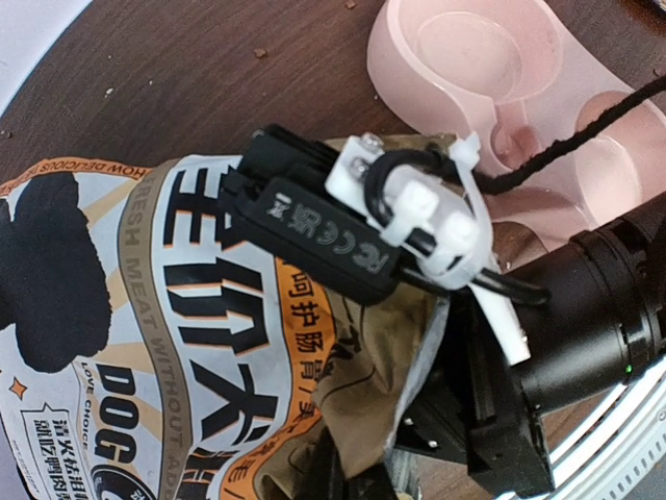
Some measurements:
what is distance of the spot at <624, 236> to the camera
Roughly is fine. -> 83 millimeters, roughly.
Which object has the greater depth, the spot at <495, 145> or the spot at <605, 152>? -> The farther one is the spot at <605, 152>.
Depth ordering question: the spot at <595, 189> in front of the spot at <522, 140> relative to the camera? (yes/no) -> no
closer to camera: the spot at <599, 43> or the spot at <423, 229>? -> The closer one is the spot at <423, 229>.
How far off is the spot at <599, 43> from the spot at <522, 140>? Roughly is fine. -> About 194 millimeters, straight-line.
